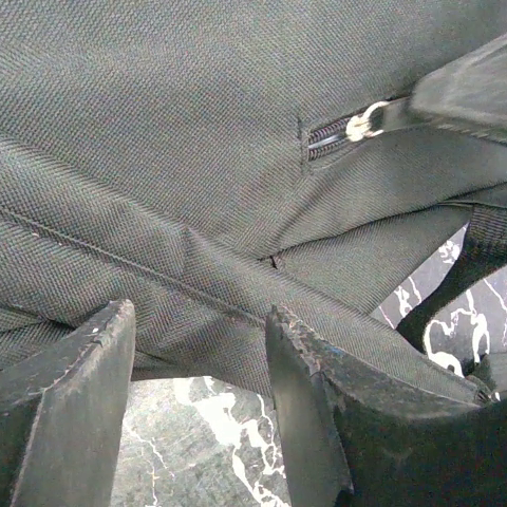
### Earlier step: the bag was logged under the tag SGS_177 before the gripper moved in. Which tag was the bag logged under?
SGS_177

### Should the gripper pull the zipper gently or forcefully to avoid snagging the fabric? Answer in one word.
Gently

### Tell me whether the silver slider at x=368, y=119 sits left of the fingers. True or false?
False

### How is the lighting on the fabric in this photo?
Bright enough to show the weave

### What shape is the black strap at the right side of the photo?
It is a flat band that bends in a curve.

